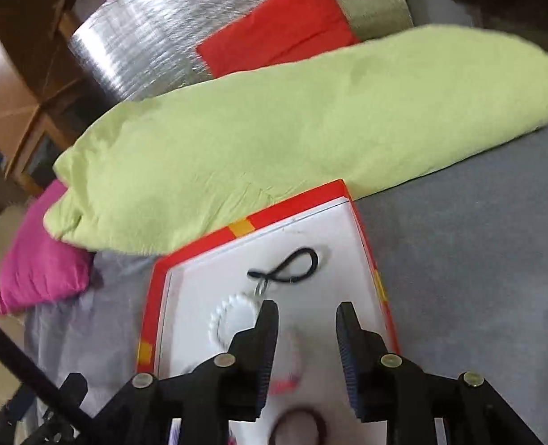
Measured from the camera, the surface at <427, 251> is 202mm away.
The surface at <474, 119> lies at roughly 201mm from the camera.
Between the surface at <445, 236> and the surface at <285, 171>, the nearer to the camera turns out to be the surface at <445, 236>.
The distance between the lens and the surface at <187, 242> is 362mm.
The surface at <277, 5> and the surface at <285, 171> sit about 597mm from each other.
As the crow flies, the surface at <427, 251> to the surface at <445, 236> is 22mm.
In this image, the surface at <277, 5> is behind the surface at <355, 189> by roughly 294mm.
